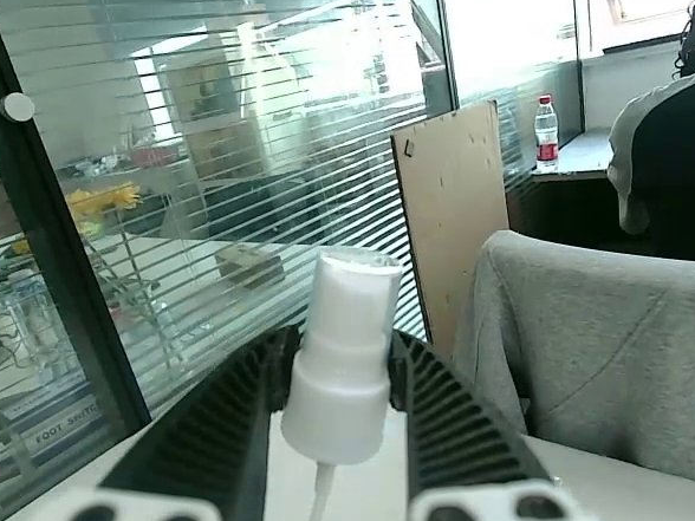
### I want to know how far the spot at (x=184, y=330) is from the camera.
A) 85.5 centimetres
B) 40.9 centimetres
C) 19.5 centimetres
A

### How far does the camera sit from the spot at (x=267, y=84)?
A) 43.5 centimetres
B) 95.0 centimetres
B

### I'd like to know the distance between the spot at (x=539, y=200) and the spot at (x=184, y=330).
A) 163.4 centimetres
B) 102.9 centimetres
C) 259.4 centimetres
A

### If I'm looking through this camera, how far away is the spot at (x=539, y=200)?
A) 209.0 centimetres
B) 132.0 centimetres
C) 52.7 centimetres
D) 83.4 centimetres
A

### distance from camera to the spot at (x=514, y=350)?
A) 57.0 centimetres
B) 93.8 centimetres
A

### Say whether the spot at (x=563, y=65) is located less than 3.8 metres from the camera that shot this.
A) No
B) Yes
B

